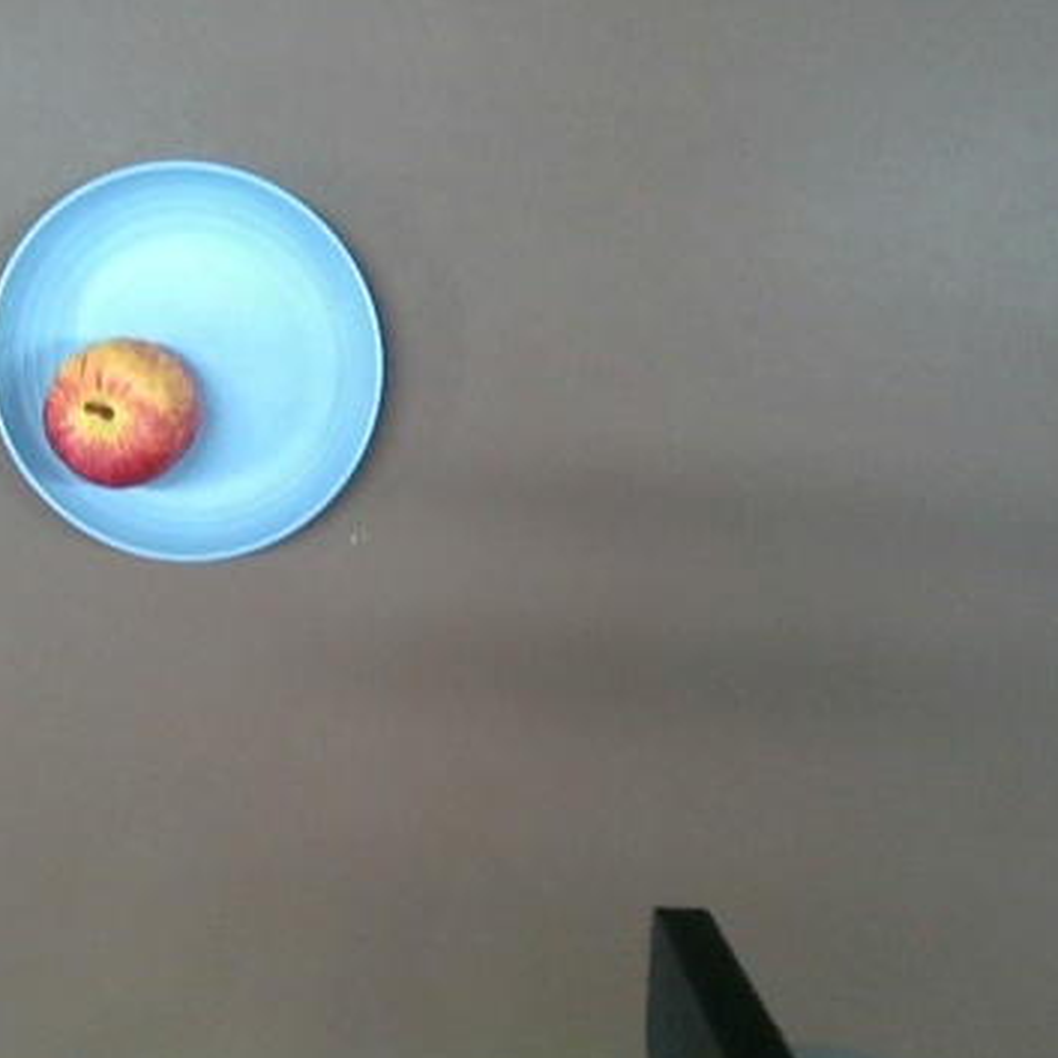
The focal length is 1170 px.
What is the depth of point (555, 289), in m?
0.606
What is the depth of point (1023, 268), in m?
0.608
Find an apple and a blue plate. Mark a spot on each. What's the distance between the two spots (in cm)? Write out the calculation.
Apple: at (124, 403), depth: about 55.1 cm
Blue plate: at (199, 259), depth: about 59.3 cm
Difference across the image: about 8.3 cm
Depth difference = 59.3 - 55.1 = 4.2 cm
Straight-line distance = sqrt(difference across the image^2 + depth difference^2) = sqrt(8.3^2 + 4.2^2) = 9.3 cm
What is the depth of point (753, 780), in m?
0.663
